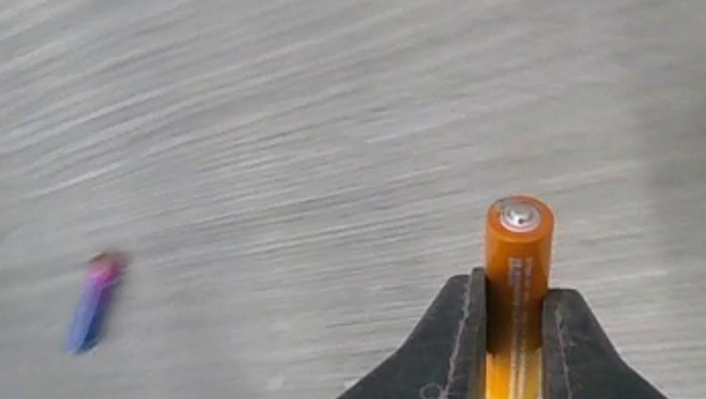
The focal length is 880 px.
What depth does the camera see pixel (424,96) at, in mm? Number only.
264
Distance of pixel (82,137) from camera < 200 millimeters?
No.
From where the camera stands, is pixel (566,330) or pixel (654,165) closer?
pixel (566,330)
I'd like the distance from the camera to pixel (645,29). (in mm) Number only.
219
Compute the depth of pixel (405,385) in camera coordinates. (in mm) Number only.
98
